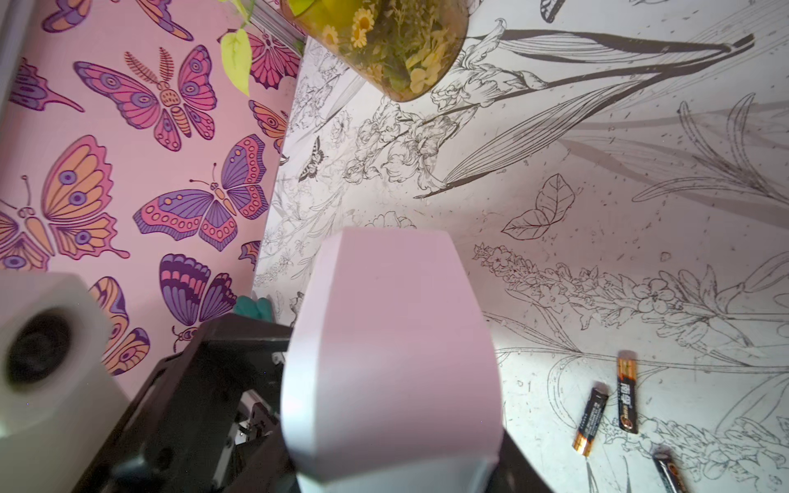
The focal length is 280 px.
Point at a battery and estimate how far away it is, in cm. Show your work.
Pixel: (593, 413)
Edge pixels: (579, 452), (600, 392)
Size in the image = √((600 - 579)² + (452 - 392)²) = 64 px
Real size ≈ 4.3 cm
Depth = focal length · real size / size in the image = 280 · 4.3 / 64 = 18.8 cm
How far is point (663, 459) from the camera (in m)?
0.171
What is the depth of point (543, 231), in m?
0.244
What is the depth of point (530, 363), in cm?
23.3
